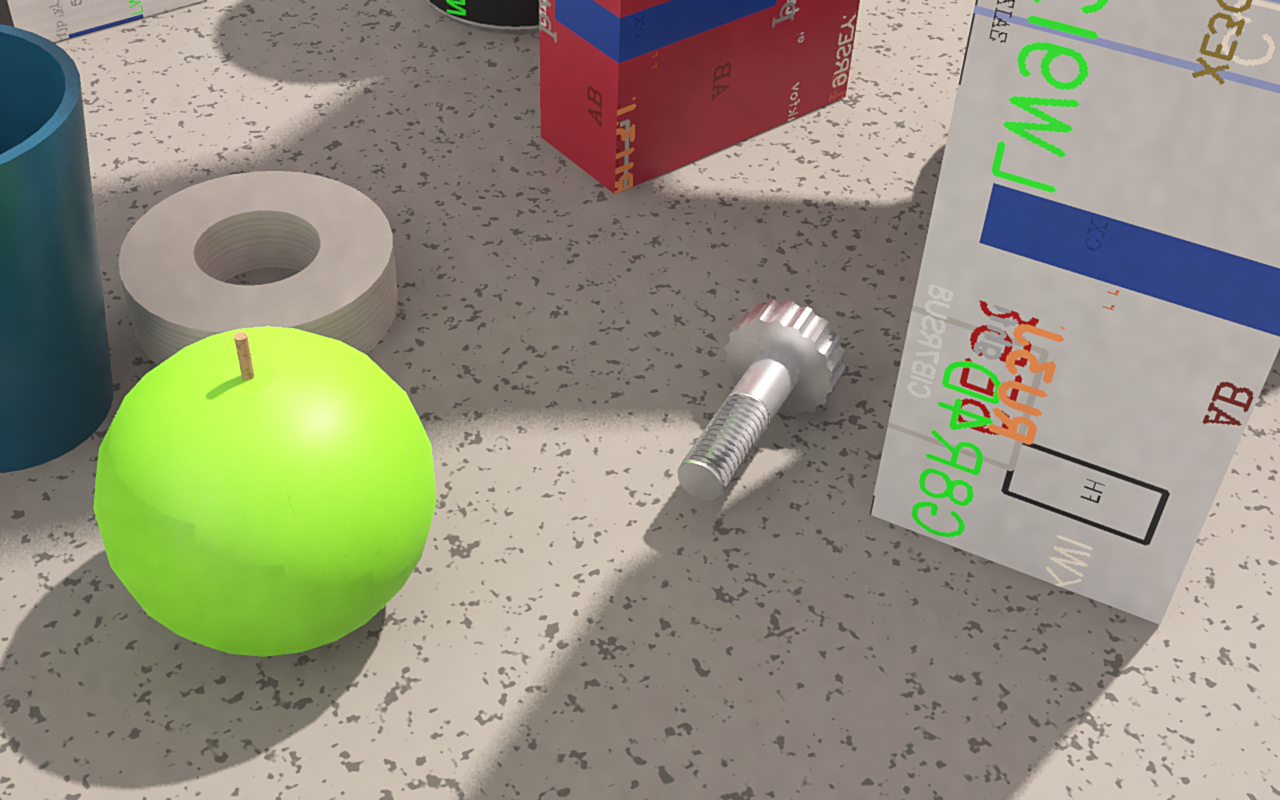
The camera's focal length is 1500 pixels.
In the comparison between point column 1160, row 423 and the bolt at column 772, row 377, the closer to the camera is point column 1160, row 423.
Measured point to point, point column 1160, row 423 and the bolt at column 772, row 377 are 0.093 meters apart.
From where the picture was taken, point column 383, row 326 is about 0.390 meters away.
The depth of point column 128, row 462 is 0.282 meters.
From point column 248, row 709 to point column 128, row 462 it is 0.059 meters.
